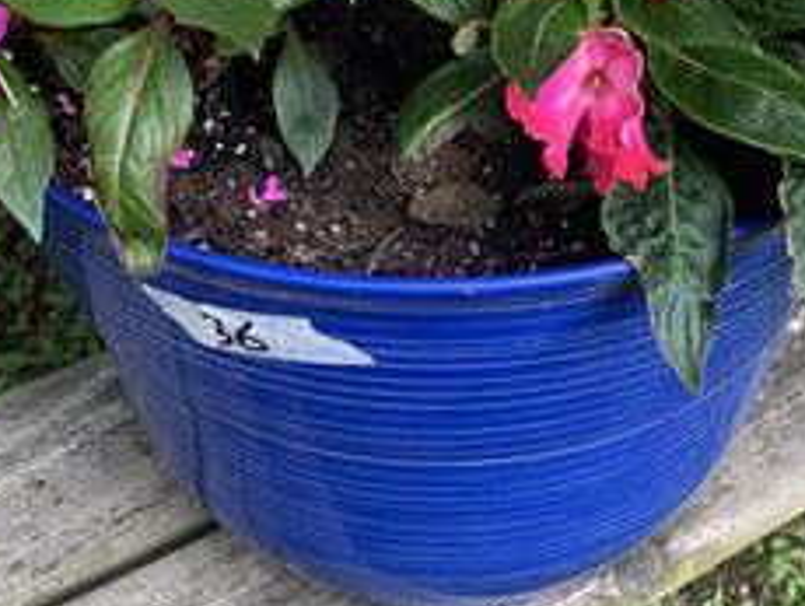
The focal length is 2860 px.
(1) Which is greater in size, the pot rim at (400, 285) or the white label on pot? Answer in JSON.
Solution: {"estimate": "pot rim"}
